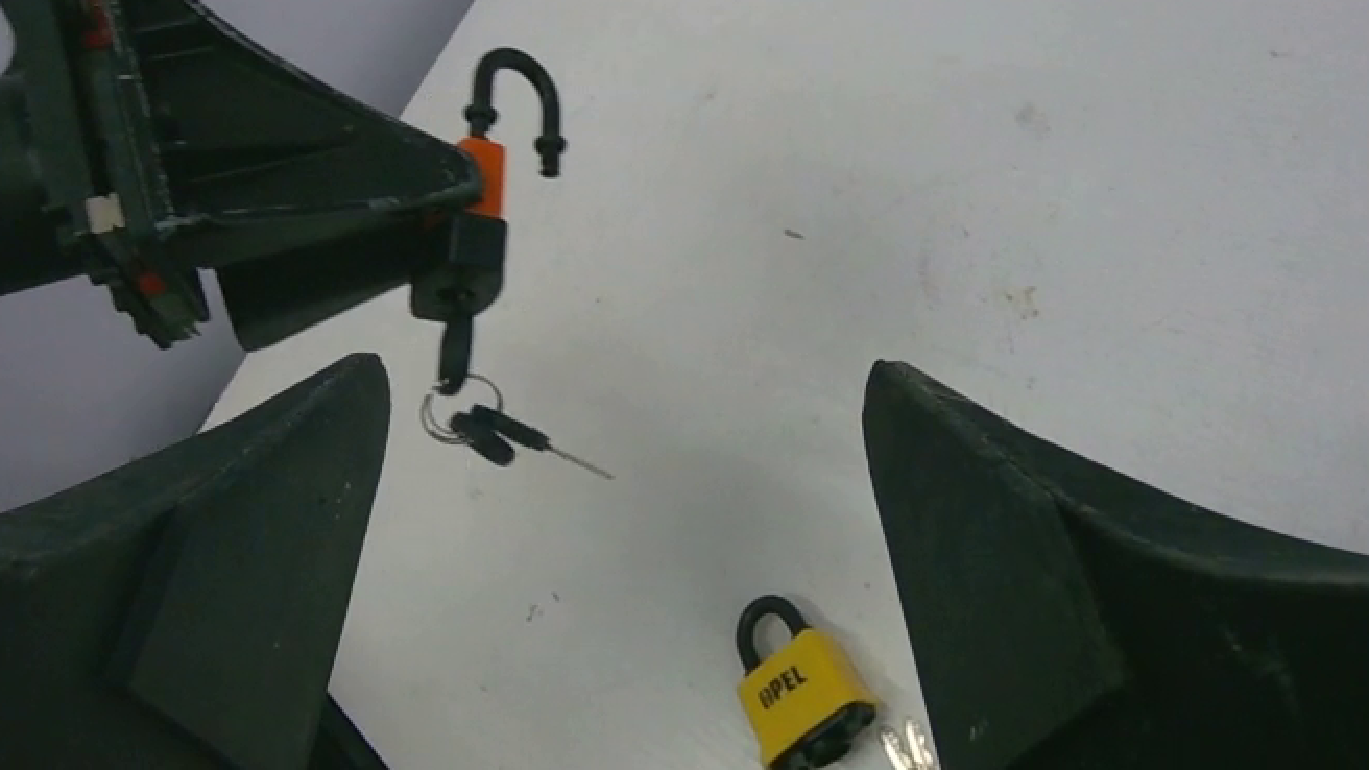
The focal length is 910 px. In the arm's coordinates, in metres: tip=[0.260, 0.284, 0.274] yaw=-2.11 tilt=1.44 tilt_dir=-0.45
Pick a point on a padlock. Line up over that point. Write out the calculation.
Padlock: pixel (806, 695)
Going straight down, the gripper lands at: (1002, 625)
Gap right in the picture ≈ -0.072 m
Gap up in the picture ≈ -0.024 m
Picture right, in the arm's axes = (cos(yaw), sin(yaw)) = (cos(-2.11), sin(-2.11)) = (-0.513, -0.858)
Picture up, in the arm's axes = (-sin(yaw), cos(yaw)) = (0.858, -0.513)
Move = gap right × picture right + gap up × picture up = -0.072 × (-0.513, -0.858) + (-0.024) × (0.858, -0.513) = (0.016, 0.074) m
New position = tip + move = (0.260, 0.284) + (0.016, 0.074) = (0.276, 0.358) m
Distance to move = √(0.016² + 0.074²) = 0.076 m
Lined up already (within 0.02 m)? 0.076 ≥ 0.02, so no
